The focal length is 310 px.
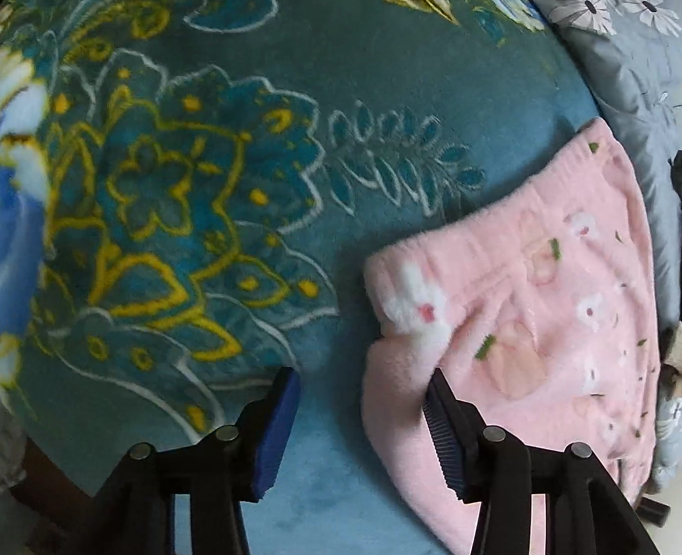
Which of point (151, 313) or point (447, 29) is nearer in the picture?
point (151, 313)

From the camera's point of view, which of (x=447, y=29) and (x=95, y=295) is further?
(x=447, y=29)

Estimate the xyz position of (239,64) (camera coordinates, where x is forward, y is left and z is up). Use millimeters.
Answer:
(112, 48, 98)

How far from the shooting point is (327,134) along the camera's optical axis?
127 millimetres

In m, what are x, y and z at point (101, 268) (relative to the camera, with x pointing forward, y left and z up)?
(0.095, 0.096, 0.004)

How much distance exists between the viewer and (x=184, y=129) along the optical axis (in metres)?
0.106

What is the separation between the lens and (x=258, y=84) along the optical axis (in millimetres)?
115

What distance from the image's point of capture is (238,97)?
11.3 centimetres

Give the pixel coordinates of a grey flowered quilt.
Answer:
(621,42)

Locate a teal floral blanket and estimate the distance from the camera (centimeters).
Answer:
[192, 192], 10.8 centimeters

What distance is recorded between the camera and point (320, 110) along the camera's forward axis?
0.125 meters

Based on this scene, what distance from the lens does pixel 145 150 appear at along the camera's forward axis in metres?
0.100

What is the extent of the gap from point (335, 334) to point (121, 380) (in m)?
0.095

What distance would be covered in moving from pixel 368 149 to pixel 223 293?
0.090m

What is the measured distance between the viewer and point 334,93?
127mm

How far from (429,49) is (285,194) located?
0.446ft

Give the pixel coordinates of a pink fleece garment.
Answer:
[541, 322]

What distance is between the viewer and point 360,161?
0.132m

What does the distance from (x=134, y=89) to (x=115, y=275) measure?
3.29 inches
